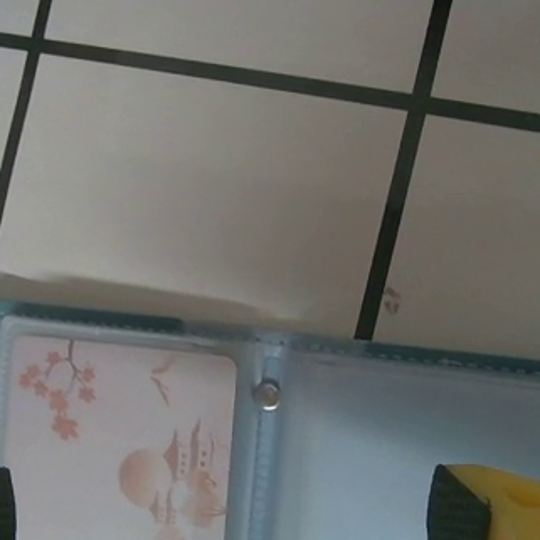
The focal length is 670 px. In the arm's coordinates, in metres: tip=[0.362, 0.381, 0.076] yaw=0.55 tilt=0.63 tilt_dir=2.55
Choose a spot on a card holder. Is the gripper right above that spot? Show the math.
Card holder: at (307, 471)
Spot straight below the gripper: (287, 444)
Error right in the image ≈ 0.004 m
Error up in the image ≈ -0.006 m
Image right, in the arm's axes = (cos(yaw), sin(yaw)) = (cos(0.55), sin(0.55)) = (0.853, 0.523)
Image up, in the arm's axes = (-sin(yaw), cos(yaw)) = (-0.523, 0.853)
Move = error right × image right + error up × image up = 0.004 × (0.853, 0.523) + (-0.006) × (-0.523, 0.853) = (0.007, -0.003) m
Goal = tip + move = (0.362, 0.381) + (0.007, -0.003) = (0.369, 0.378) m
Distance to move = √(0.007² + (-0.003)²) = 0.008 m
Lined up (within 0.02 m)? 0.008 < 0.02, so yes
